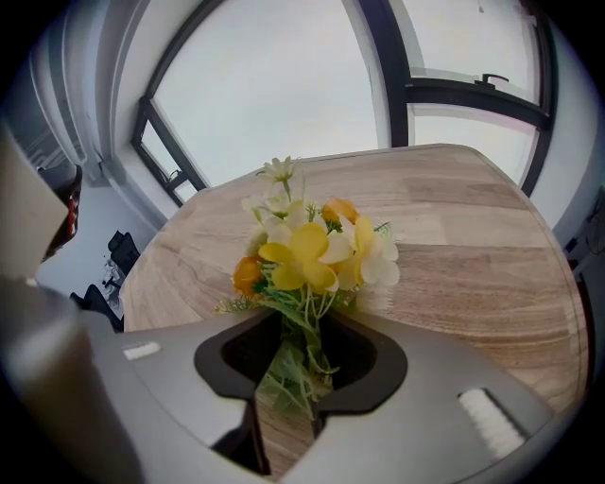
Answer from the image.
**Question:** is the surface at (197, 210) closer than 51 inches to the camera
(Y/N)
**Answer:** Y

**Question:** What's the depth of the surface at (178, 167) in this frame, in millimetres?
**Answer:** 1263 millimetres

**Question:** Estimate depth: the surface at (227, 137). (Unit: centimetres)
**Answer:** 83.6 centimetres

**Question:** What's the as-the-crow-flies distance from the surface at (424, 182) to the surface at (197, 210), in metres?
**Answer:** 0.743 metres

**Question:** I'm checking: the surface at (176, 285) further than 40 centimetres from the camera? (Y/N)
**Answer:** N

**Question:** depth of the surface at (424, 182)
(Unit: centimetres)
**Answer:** 19.8 centimetres

